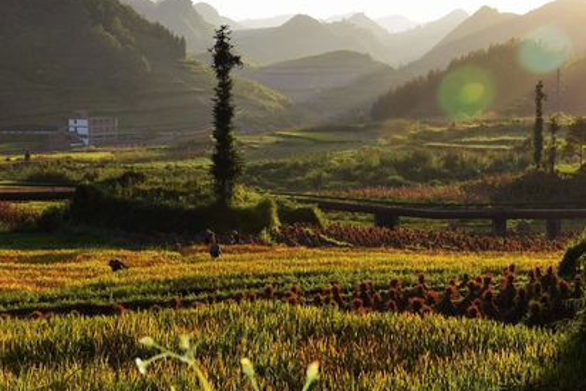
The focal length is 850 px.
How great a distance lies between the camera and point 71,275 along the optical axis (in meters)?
12.7

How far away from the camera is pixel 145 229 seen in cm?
1982

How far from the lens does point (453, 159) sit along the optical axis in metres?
42.5

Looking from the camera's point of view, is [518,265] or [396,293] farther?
[518,265]

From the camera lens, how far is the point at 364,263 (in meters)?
13.6

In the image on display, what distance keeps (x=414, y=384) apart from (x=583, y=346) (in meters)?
1.87

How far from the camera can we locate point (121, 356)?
22.2ft

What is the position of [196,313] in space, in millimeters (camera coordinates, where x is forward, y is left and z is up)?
(8468, 962, -1185)

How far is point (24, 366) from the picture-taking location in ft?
20.6

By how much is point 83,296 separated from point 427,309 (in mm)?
4097

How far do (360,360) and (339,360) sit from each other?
179mm

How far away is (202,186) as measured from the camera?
72.3 ft

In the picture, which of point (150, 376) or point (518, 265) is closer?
point (150, 376)

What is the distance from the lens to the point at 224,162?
68.1 ft

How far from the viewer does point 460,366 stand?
21.1 feet

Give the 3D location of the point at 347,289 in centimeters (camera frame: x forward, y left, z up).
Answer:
(1067, -66, -117)

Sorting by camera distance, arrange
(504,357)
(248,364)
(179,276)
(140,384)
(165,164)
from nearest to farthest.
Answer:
1. (248,364)
2. (140,384)
3. (504,357)
4. (179,276)
5. (165,164)

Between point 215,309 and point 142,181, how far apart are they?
14.1 meters

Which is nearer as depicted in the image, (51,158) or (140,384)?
(140,384)

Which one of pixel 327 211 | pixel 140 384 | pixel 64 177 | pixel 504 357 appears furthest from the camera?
pixel 64 177

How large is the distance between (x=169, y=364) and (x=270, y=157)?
53470 millimetres

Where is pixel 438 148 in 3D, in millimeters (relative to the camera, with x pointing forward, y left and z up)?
(54292, -8806, 2811)

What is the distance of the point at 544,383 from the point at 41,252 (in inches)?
479
